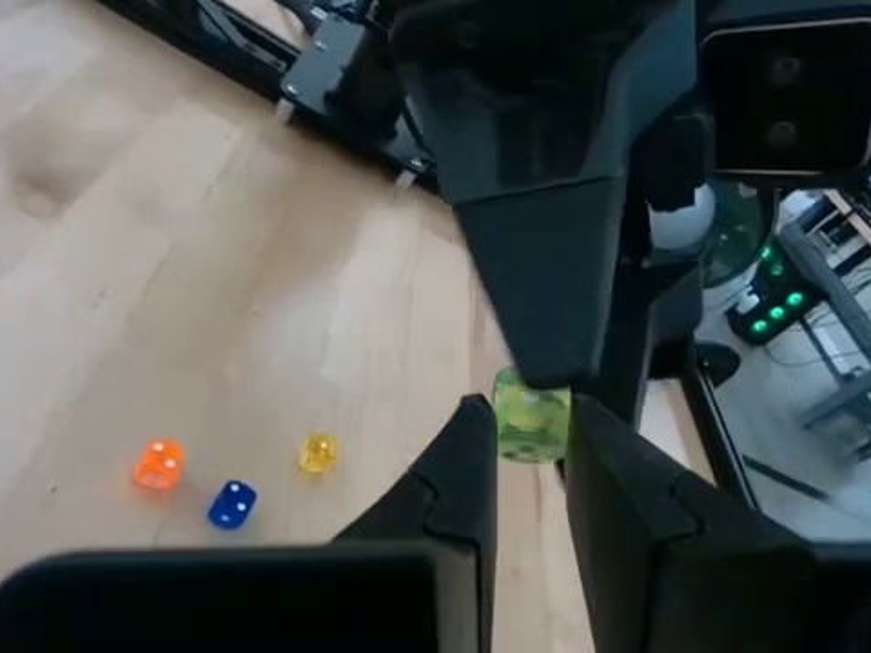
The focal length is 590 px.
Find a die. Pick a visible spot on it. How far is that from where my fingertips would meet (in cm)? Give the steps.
Where the fingertips would meet: pixel (536, 424), depth ≈ 10.9 cm
Die: pixel (233, 506), depth ≈ 22.7 cm
Forward = object depth − fingertip depth = 22.7 − 10.9 = 11.8 cm
Right of the fingertips ≈ -10.6 cm
Down from the fingertips ≈ 5.2 cm
Distance = √(forward² + right² + down²) = √(11.8² + (-10.6)² + 5.2²) = 16.7 cm
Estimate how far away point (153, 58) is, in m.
0.401
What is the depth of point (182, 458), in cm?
23.8
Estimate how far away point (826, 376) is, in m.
3.173
